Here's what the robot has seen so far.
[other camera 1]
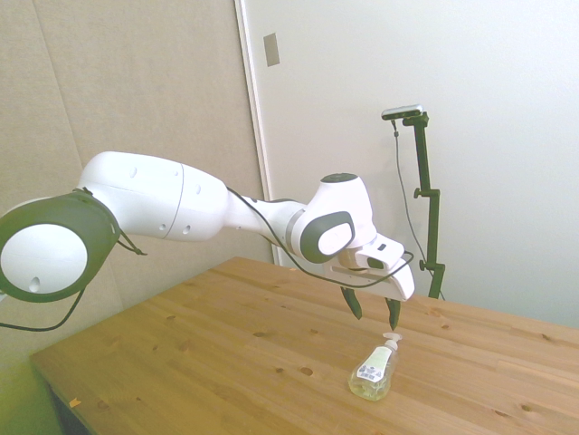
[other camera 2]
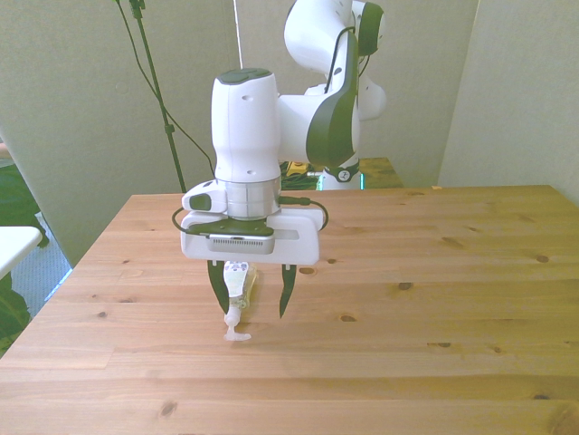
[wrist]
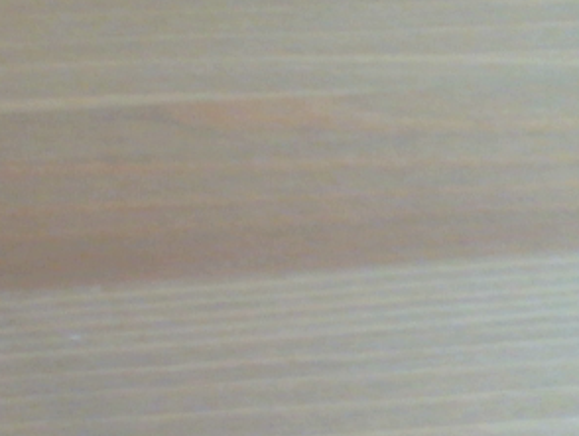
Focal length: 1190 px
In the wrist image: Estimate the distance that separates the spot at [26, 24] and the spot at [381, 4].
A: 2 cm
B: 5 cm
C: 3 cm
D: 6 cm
D
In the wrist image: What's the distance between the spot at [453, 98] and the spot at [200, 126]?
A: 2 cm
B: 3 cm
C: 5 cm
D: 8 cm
C
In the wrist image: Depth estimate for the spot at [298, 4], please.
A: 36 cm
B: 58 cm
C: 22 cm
C
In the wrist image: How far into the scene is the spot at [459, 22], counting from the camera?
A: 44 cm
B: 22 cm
B
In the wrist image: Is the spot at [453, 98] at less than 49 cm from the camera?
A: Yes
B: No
A
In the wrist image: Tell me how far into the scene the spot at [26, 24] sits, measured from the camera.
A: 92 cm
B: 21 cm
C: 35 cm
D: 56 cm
B
